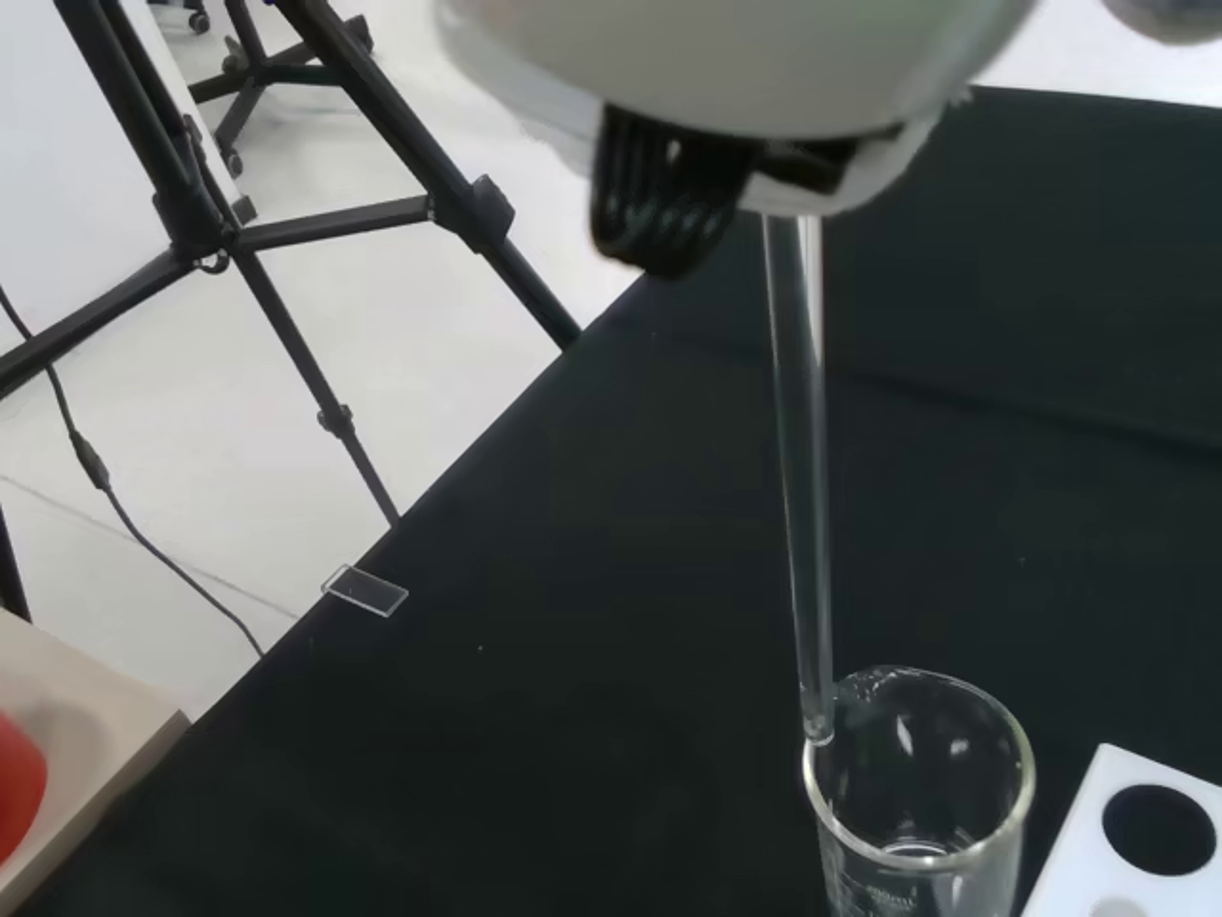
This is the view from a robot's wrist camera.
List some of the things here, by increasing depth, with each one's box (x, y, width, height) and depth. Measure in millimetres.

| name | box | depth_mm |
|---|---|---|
| white rack with holes | [1023, 745, 199, 172] | 339 |
| glass beaker | [804, 667, 231, 250] | 402 |
| red object | [0, 713, 48, 151] | 530 |
| beige box | [0, 609, 189, 308] | 556 |
| black tripod | [0, 0, 579, 523] | 737 |
| black office chair base | [191, 0, 181, 178] | 2940 |

